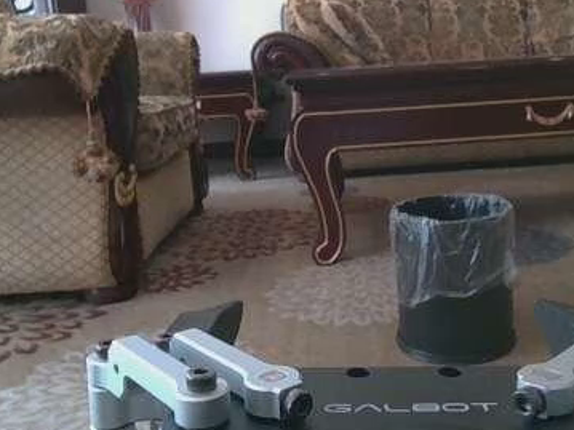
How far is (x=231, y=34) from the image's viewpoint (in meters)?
3.58

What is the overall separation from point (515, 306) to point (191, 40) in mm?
1477

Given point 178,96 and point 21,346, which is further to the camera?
point 178,96

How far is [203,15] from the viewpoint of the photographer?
3571 mm

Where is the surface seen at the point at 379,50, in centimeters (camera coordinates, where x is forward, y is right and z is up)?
(284.5, 42.9, 76.3)

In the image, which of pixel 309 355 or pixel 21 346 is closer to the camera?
pixel 309 355

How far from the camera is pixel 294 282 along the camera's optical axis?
159.4 centimetres

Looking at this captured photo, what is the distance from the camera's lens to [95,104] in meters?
1.38

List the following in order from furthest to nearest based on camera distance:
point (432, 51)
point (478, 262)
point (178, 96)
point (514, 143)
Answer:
point (432, 51), point (514, 143), point (178, 96), point (478, 262)

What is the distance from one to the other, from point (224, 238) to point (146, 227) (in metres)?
0.35

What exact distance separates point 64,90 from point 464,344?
0.92 metres

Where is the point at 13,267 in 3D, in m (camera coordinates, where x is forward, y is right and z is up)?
(1.514, -0.615, -0.116)

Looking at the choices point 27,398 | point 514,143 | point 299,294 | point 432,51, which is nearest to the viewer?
point 27,398

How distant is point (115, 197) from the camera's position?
151.4cm

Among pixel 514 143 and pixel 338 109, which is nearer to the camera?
pixel 338 109

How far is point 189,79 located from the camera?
2159 millimetres

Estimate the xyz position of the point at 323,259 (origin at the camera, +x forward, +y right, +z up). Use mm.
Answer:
(1703, 102, -118)

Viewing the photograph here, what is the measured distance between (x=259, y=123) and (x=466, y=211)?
5.977ft

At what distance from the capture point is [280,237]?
1.99m

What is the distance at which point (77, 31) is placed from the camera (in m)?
1.31

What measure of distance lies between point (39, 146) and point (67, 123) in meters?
0.09

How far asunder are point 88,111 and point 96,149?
0.265 feet

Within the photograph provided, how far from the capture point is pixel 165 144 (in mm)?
1781
